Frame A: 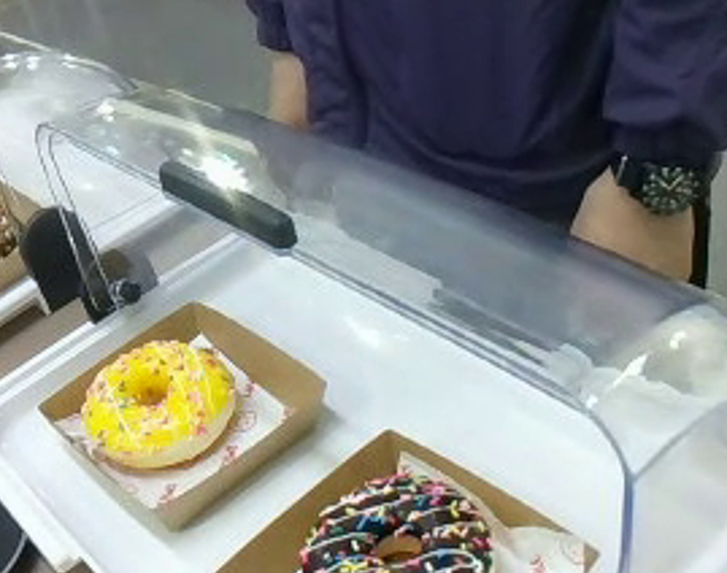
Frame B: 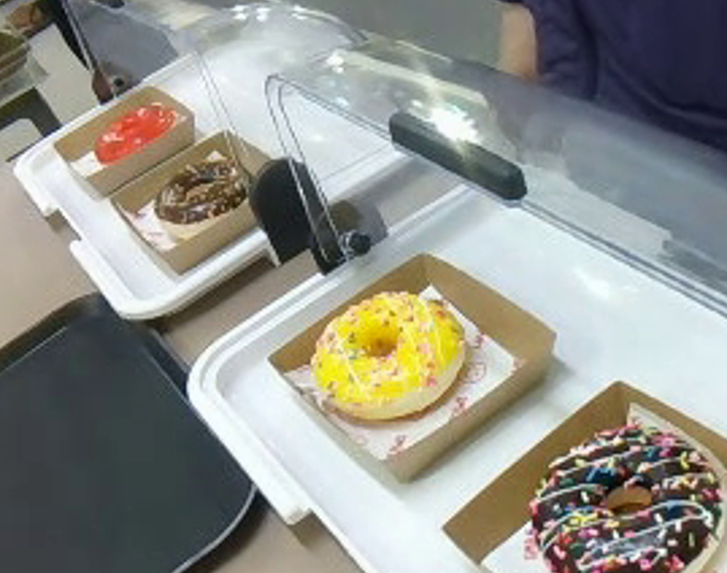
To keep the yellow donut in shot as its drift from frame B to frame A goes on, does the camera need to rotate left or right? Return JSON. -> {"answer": "left"}
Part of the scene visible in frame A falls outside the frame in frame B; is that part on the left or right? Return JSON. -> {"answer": "right"}
